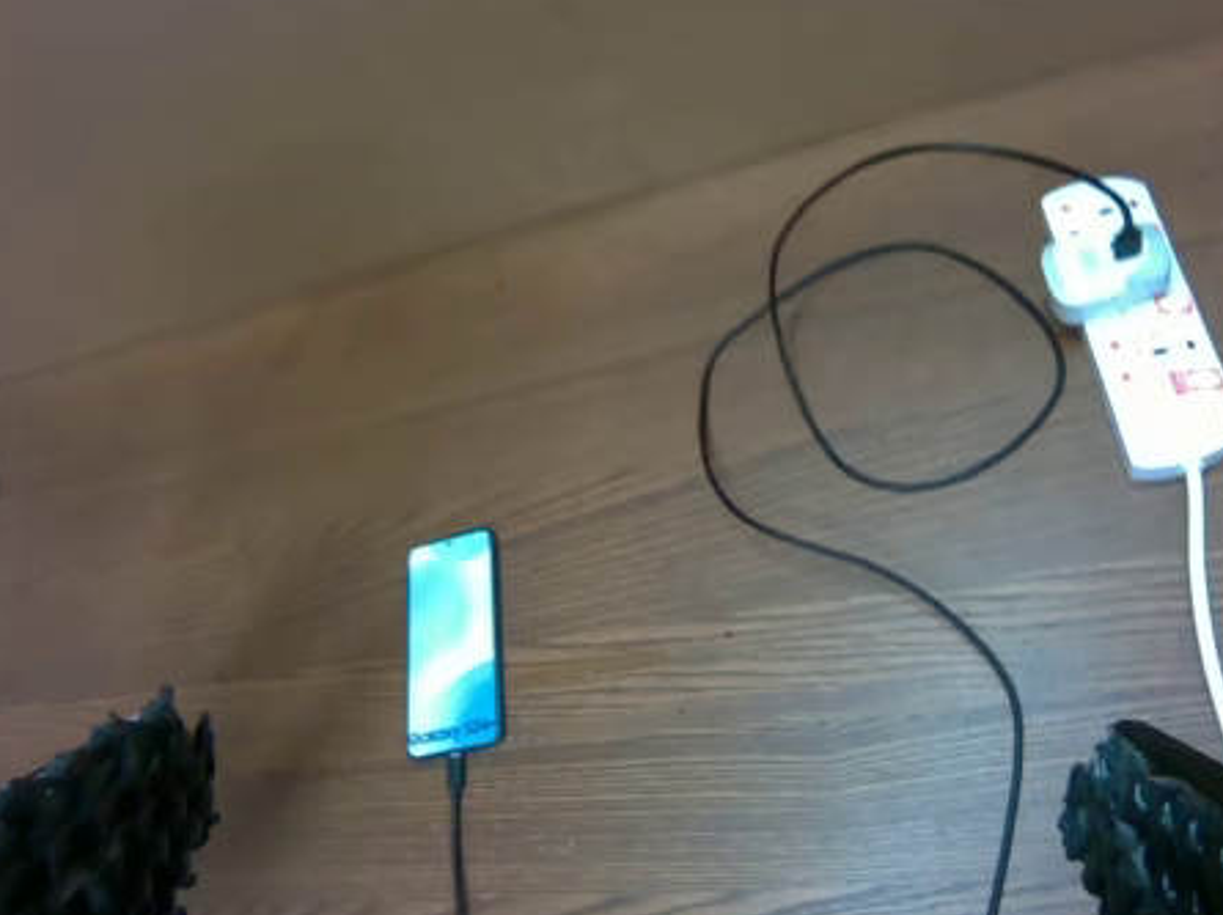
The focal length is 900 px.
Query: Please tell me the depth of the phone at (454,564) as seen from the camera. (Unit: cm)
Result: 67.3 cm
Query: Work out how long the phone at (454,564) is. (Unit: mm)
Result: 158 mm
